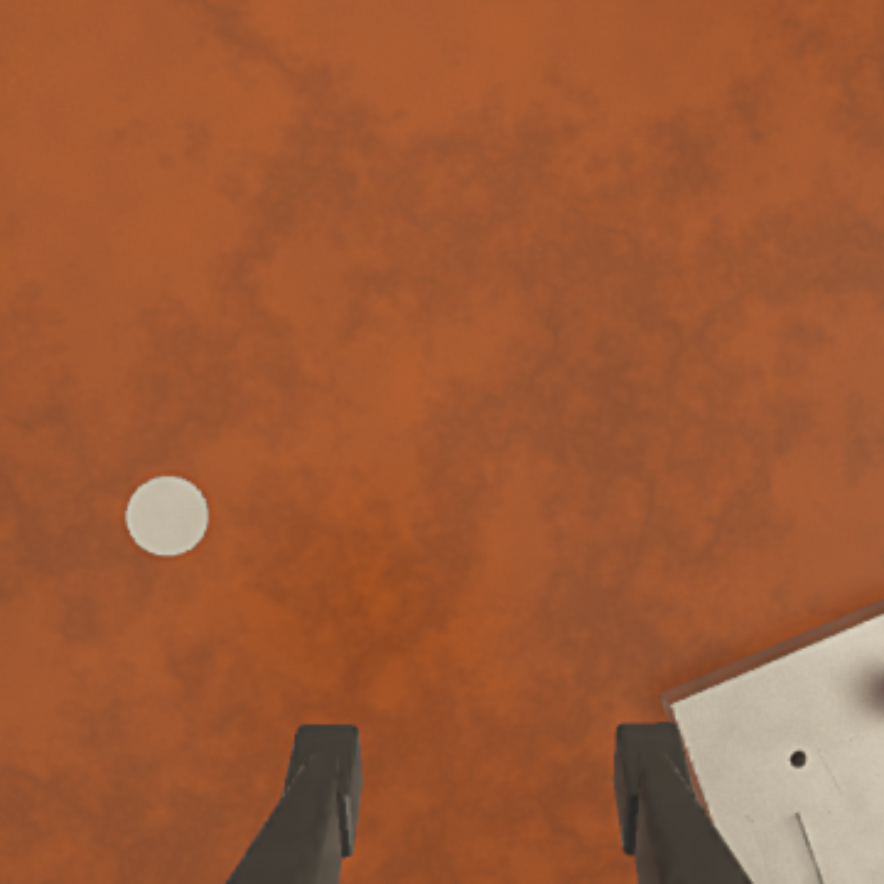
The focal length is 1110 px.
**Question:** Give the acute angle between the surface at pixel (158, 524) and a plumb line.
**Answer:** 90 degrees.

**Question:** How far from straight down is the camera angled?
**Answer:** 7 degrees.

